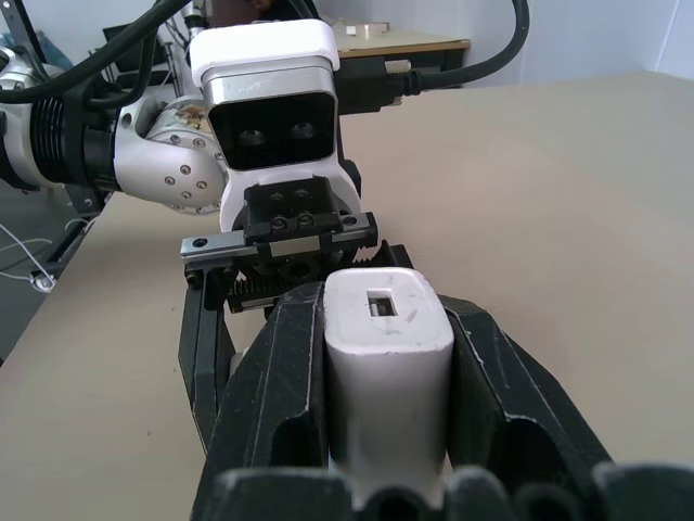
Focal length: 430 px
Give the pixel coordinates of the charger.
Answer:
column 386, row 381
